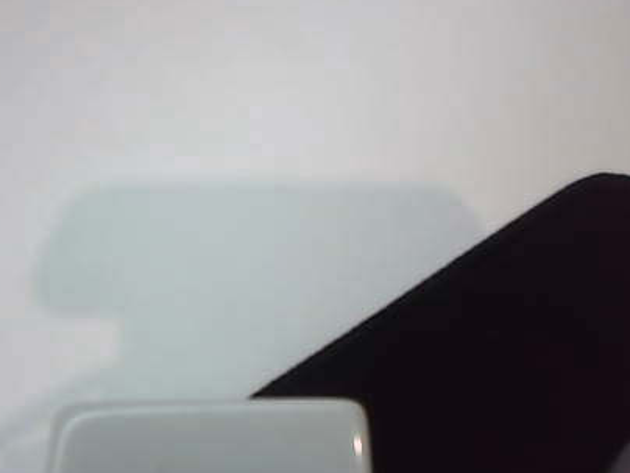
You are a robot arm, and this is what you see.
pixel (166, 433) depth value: 95 mm
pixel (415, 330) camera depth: 130 mm
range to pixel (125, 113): 143 mm
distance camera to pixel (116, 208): 135 mm
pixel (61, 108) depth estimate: 142 mm
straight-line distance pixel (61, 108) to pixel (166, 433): 77 mm
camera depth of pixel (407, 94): 153 mm
